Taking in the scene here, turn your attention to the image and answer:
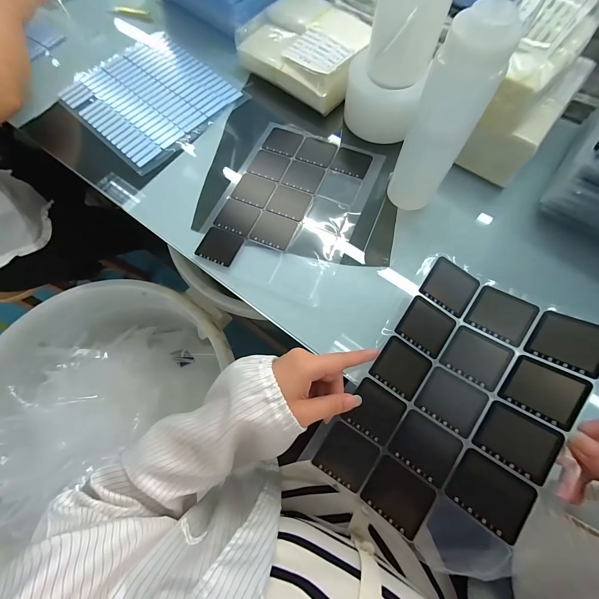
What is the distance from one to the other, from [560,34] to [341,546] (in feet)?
2.003

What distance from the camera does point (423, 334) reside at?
30.6 cm

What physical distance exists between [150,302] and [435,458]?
0.667 m

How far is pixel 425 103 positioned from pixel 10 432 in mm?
862

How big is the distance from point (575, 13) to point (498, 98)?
0.143 metres

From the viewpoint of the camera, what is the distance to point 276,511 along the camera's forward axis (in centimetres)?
28.0

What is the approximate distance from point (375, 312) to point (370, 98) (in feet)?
1.064

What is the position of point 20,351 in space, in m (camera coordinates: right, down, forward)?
(-0.582, 0.109, 0.589)

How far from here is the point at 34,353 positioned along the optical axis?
23.88 inches

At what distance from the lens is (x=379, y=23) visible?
368 mm

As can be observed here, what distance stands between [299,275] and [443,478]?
26.8cm

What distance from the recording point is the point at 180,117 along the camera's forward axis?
0.485 metres

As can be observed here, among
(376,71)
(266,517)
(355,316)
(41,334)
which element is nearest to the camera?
(266,517)

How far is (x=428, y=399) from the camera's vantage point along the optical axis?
0.971 feet

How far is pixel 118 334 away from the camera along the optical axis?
712mm

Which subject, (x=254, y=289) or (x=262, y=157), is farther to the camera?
(x=262, y=157)

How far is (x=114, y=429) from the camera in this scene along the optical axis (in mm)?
527

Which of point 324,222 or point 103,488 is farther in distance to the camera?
point 324,222

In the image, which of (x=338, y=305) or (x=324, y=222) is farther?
(x=324, y=222)

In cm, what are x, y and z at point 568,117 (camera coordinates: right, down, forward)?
(43.8, -29.7, 46.1)

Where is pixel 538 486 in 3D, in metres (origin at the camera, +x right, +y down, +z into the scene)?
(0.198, 0.155, 0.234)

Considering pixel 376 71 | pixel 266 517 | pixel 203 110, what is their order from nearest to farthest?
pixel 266 517 → pixel 376 71 → pixel 203 110

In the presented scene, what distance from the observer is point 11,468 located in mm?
508
